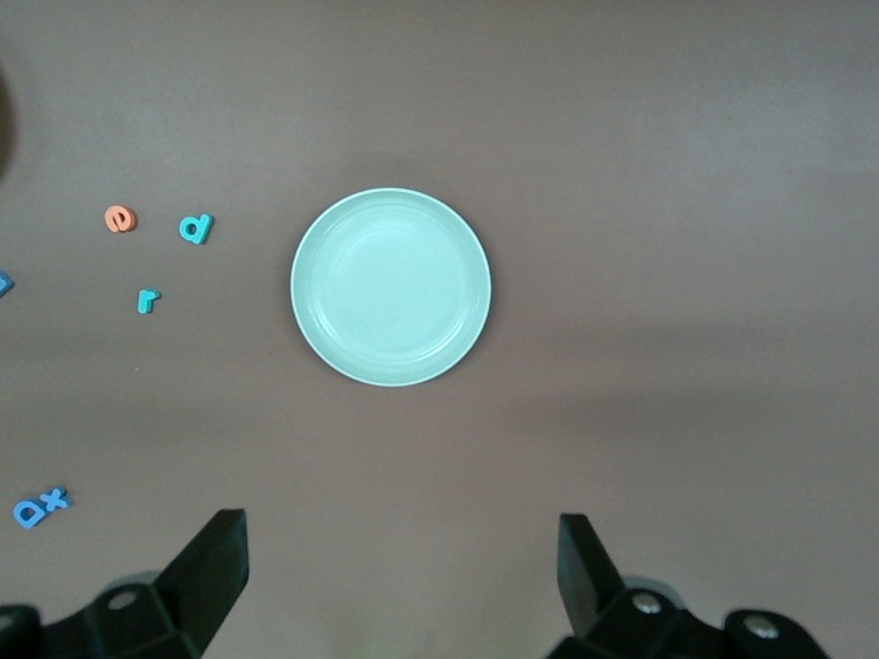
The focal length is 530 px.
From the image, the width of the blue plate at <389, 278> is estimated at 20 centimeters.
